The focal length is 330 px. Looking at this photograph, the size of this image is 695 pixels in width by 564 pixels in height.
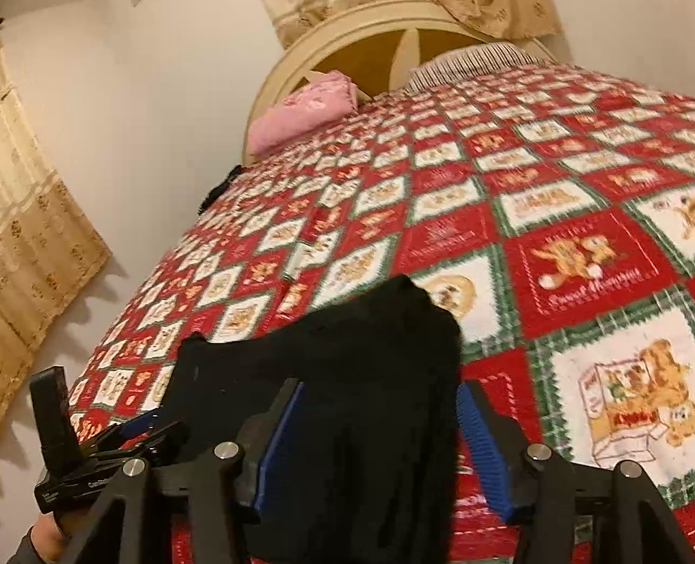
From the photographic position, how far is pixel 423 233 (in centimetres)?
29.6

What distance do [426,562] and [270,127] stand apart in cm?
163.4

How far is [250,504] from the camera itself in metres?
0.060

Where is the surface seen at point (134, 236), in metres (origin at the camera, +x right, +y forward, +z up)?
(-1.249, 1.646, 0.275)

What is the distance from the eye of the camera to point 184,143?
195.9 centimetres

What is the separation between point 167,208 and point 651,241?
228.9cm

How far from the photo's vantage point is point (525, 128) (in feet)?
1.477

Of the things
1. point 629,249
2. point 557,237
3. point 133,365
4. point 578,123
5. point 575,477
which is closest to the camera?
point 575,477

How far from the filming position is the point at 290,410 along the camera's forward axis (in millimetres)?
101

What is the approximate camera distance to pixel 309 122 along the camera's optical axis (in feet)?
4.458

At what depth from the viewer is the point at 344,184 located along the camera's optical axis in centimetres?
59.9

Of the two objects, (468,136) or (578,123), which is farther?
(468,136)

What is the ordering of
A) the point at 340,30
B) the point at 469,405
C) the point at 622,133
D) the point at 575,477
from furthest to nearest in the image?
the point at 340,30, the point at 622,133, the point at 469,405, the point at 575,477

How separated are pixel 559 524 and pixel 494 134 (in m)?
0.560

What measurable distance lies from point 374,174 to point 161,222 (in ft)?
5.884

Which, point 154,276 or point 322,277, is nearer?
point 322,277

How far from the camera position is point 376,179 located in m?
0.525

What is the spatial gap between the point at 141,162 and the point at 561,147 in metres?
2.220

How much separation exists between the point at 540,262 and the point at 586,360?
0.077 meters

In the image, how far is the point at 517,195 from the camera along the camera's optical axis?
26.8 cm

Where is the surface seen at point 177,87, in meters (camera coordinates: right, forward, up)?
(-1.143, 1.706, 1.279)

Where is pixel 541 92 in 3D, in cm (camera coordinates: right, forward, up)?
(45.2, 60.8, 47.0)

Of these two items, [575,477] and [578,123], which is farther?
[578,123]
